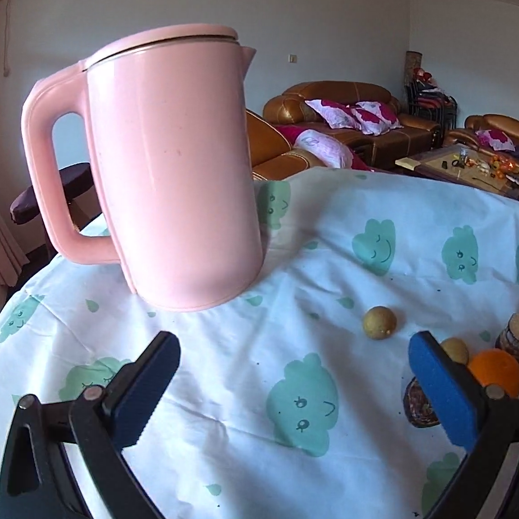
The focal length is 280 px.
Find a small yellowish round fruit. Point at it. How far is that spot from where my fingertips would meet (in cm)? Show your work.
Where the fingertips would meet: at (292, 327), depth: about 13.1 cm
Small yellowish round fruit: at (380, 320), depth: about 18.3 cm
Forward = object depth - fingertip depth = 18.3 - 13.1 = 5.2 cm
Right of the fingertips: about 6.2 cm
Down from the fingertips: about 1.1 cm
Straight-line distance = sqrt(forward^2 + right^2 + down^2) = sqrt(5.2^2 + 6.2^2 + 1.1^2) = 8.2 cm
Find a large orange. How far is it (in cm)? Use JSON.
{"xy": [493, 367], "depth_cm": 13.0}
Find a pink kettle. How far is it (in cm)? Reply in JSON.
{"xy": [159, 98], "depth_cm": 12.9}
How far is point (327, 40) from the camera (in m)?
2.346
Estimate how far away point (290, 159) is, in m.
1.005
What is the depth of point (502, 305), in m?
0.204
